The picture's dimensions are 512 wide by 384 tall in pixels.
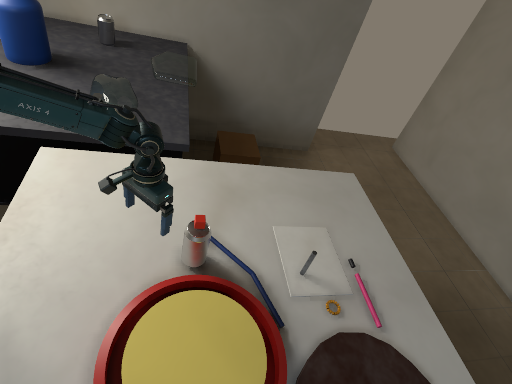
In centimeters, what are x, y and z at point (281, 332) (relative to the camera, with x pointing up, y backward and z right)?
(-39.1, -87.1, 7.1)

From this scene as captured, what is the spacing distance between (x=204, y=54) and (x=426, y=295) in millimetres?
2279

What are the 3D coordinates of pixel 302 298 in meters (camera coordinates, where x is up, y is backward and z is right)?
(-0.328, -0.964, 0.143)

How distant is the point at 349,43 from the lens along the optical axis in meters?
2.382

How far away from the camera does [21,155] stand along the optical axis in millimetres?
1696

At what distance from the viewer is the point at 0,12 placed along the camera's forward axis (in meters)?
1.340

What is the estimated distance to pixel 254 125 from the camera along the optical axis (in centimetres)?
275.9

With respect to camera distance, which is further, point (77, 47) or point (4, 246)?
point (77, 47)

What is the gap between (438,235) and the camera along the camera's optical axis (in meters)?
2.600

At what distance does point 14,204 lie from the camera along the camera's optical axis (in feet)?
3.156

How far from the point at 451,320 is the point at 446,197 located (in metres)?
1.217

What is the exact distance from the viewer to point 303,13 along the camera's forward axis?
2.181 m

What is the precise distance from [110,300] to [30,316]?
0.573 feet

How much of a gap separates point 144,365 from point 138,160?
17.70 inches

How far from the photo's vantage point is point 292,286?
3.223ft

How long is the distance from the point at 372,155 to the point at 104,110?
124.57 inches

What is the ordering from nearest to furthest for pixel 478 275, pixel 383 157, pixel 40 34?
pixel 40 34
pixel 478 275
pixel 383 157

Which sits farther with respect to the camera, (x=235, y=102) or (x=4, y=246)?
(x=235, y=102)

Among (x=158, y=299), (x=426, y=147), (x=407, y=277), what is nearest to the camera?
(x=158, y=299)

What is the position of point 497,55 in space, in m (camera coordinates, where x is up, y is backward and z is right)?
(1.069, -2.453, 1.892)

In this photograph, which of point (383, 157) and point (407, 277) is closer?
point (407, 277)

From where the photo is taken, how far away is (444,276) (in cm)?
227.5

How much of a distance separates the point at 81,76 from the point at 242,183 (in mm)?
1004
